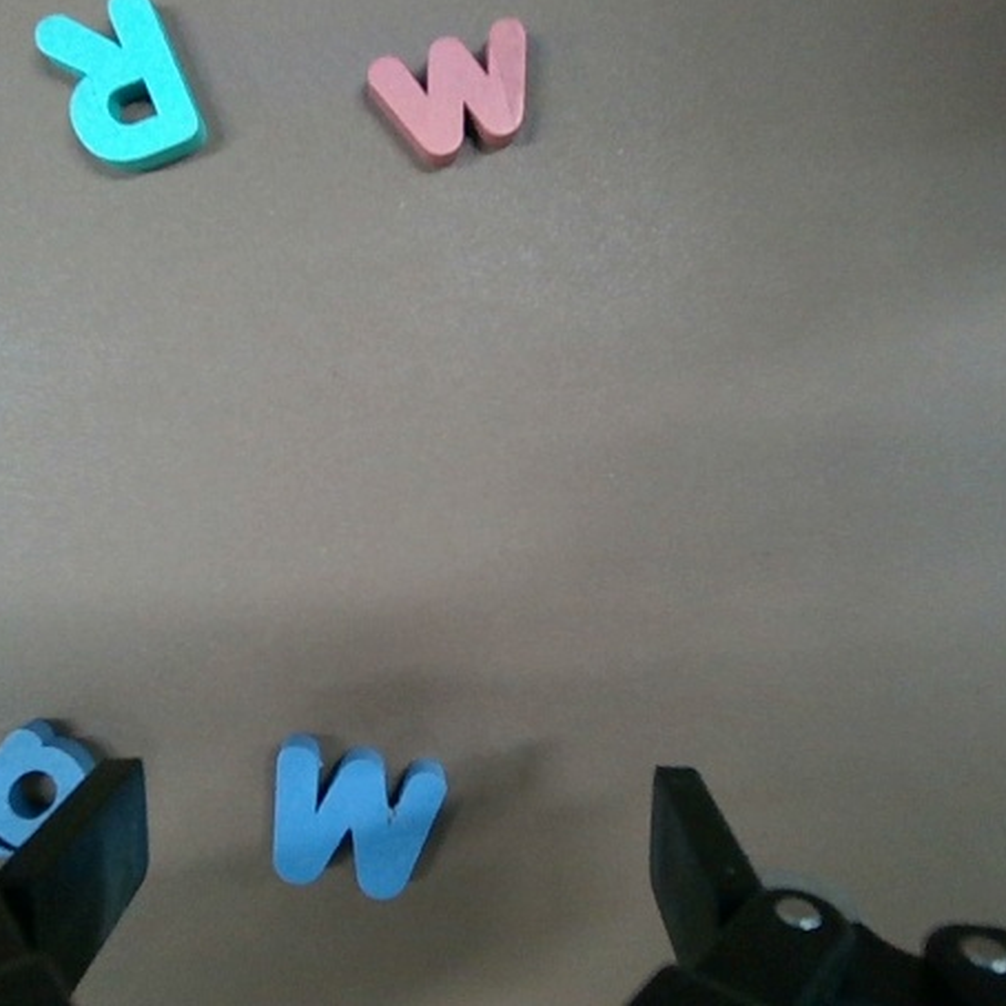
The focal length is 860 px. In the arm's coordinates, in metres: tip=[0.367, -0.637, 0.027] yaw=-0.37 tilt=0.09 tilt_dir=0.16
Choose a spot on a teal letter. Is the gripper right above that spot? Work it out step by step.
Teal letter: pixel (120, 69)
Spot straight below the gripper: (398, 747)
Gap right in the picture ≈ -0.055 m
Gap up in the picture ≈ 0.150 m
Picture right, in the arm's axes = (cos(yaw), sin(yaw)) = (cos(-0.37), sin(-0.37)) = (0.932, -0.362)
Picture up, in the arm's axes = (-sin(yaw), cos(yaw)) = (0.362, 0.932)
Move = gap right * picture right + gap up * picture up = -0.055 * (0.932, -0.362) + 0.150 * (0.362, 0.932) = (0.003, 0.160) m
Goal = tip + move = (0.367, -0.637) + (0.003, 0.160) = (0.370, -0.477) m
Length of the move = sqrt(0.003^2 + 0.160^2) = 0.160 m
Lined up (within 0.02 m)? 0.160 >= 0.02, so no
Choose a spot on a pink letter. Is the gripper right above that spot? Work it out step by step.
Pink letter: pixel (430, 118)
Spot straight below the gripper: (398, 747)
Gap right in the picture ≈ 0.010 m
Gap up in the picture ≈ 0.140 m
Picture right, in the arm's axes = (cos(yaw), sin(yaw)) = (cos(-0.37), sin(-0.37)) = (0.932, -0.362)
Picture up, in the arm's axes = (-sin(yaw), cos(yaw)) = (0.362, 0.932)
Move = gap right * picture right + gap up * picture up = 0.010 * (0.932, -0.362) + 0.140 * (0.362, 0.932) = (0.060, 0.127) m
Goal = tip + move = (0.367, -0.637) + (0.060, 0.127) = (0.427, -0.510) m
Length of the move = sqrt(0.060^2 + 0.127^2) = 0.140 m
Lined up (within 0.02 m)? 0.140 >= 0.02, so no
